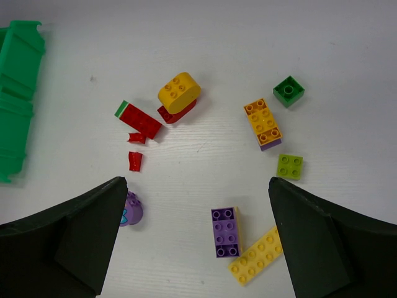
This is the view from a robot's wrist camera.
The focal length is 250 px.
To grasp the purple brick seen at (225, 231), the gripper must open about 0.031 m.
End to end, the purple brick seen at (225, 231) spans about 0.061 m.
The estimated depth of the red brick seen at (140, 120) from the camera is 0.397 m.
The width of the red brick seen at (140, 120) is 0.030 m.
